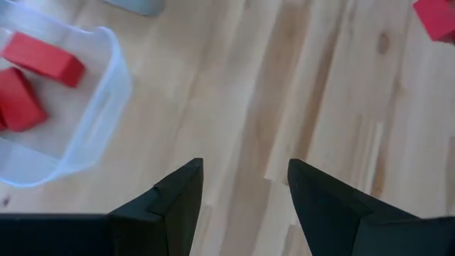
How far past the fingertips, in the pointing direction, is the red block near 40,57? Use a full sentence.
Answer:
Looking down the gripper's axis, the fingertips are behind the red block near 40,57 by 14.1 cm.
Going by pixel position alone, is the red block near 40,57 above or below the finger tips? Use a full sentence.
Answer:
The red block near 40,57 appears above the finger tips in the picture.
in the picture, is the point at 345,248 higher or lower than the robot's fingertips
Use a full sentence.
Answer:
The point at 345,248 is lower in the picture.
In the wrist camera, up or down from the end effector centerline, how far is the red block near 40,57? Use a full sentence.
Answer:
Relative to where the jaws point in the wrist view, the red block near 40,57 is 4.6 cm up.
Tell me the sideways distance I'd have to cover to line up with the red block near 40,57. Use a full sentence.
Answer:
The side-to-side move that centers the gripper on the red block near 40,57 is 19.9 cm left.
